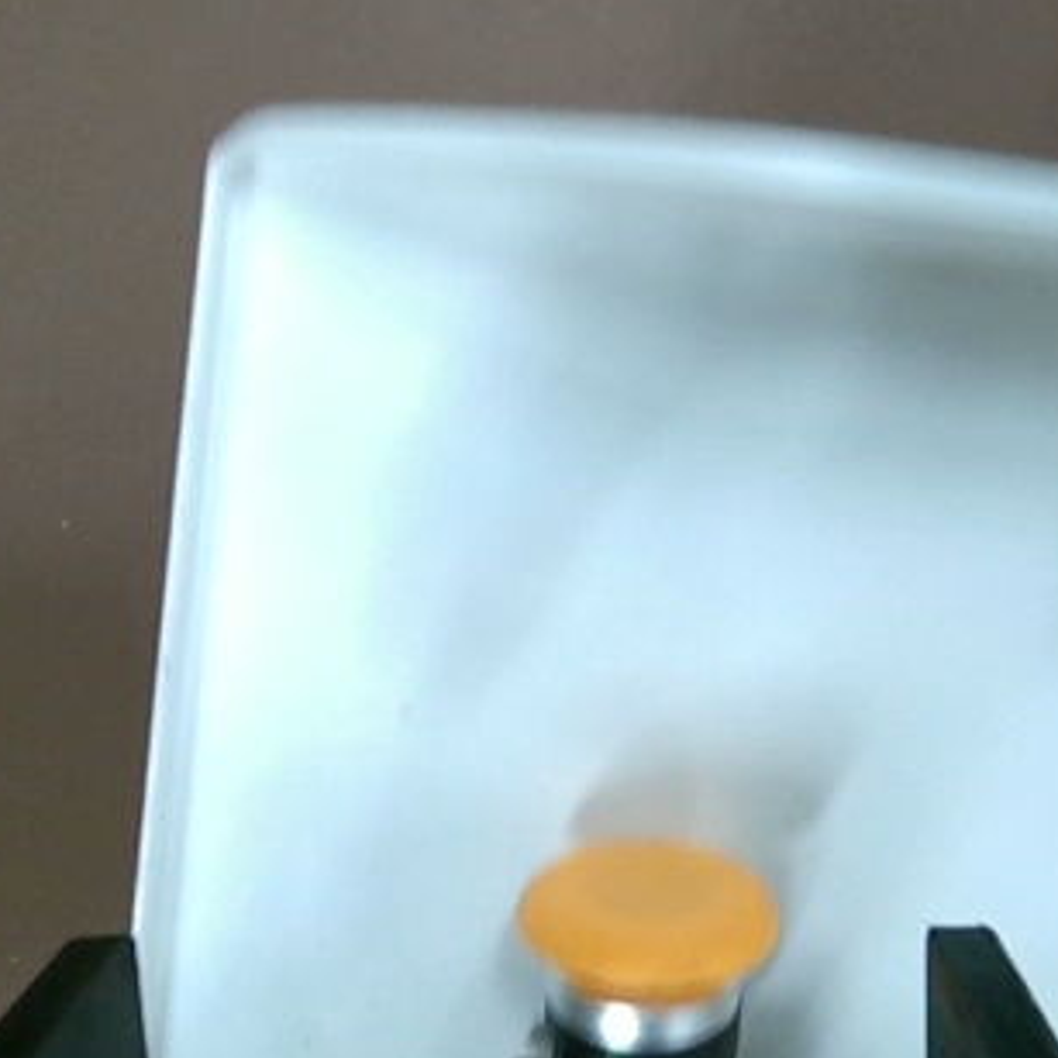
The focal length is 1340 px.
[request] How long is the round orange-yellow button cap at its longest point, in mm?
[reply] 41
